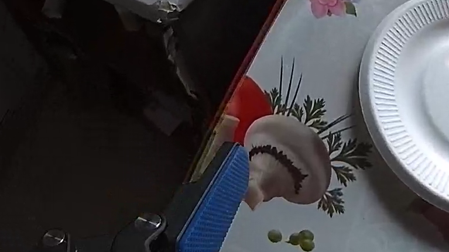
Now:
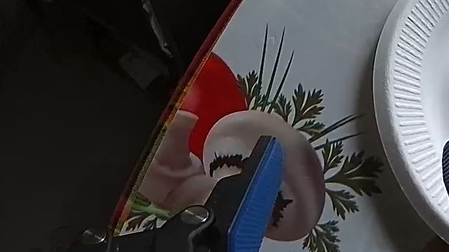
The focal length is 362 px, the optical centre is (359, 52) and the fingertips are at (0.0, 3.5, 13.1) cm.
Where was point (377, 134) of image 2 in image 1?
[365, 126]
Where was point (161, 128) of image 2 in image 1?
[211, 134]
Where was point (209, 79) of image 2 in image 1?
[245, 93]
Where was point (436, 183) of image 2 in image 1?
[414, 160]
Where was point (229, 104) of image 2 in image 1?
[260, 110]
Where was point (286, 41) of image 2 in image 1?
[296, 66]
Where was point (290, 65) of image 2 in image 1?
[300, 82]
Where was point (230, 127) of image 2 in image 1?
[261, 127]
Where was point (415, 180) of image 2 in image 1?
[397, 158]
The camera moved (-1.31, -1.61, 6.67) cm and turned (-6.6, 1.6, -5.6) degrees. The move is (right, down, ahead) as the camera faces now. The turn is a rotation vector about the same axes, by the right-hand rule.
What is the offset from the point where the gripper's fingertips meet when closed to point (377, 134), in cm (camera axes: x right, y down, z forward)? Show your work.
In image 1: (365, 126)
Lens distortion: small
Without the rotation = (365, 126) rotated by (6.6, -1.6, 5.6) degrees = (350, 83)
Disparity in y = 83 - 134 = -51 px
Pixels from centre = 83 - 52 = 31 px
Depth = (focal length * move down - pixels from centre * move ahead) / disparity = (362 * (-1.61) - 31 * 6.67) / (-51) = (-582.82 - 206.77) / (-51) = -789.59 / (-51) = 15.5 cm
Right of the camera = (x - centre x) * depth / focal length = (377 - 359) * 15.5 / 362 = 0.8 cm
Down from the camera = (y - centre y) * depth / focal length = (134 - 52) * 15.5 / 362 = 3.5 cm
Offset = (right, down, depth) - fingertips = (0.8, 3.5, 15.5) - (0.0, 3.5, 13.1) = (0.8, 0.0, 2.4) cm
Is that point where the fingertips would close? no
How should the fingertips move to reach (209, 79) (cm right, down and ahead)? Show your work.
In image 1: (245, 93)
Lens distortion: noticeable, but triangulation still works here
Without the rotation = (245, 93) rotated by (6.6, -1.6, 5.6) degrees = (233, 40)
Disparity in y = 40 - 79 = -39 px
Pixels from centre = 40 - 52 = -12 px
Depth = (focal length * move down - pixels from centre * move ahead) / disparity = (362 * (-1.61) - (-12) * 6.67) / (-39) = (-582.82 - (-80.04)) / (-39) = -502.78 / (-39) = 12.9 cm
Right of the camera ≈ -5.7 cm
Down from the camera ≈ 1.0 cm
Offset = (right, down, depth) - fingertips = (-5.7, 1.0, 12.9) - (0.0, 3.5, 13.1) = (-5.7, -2.5, -0.2) cm
Is that point where the fingertips would close? no
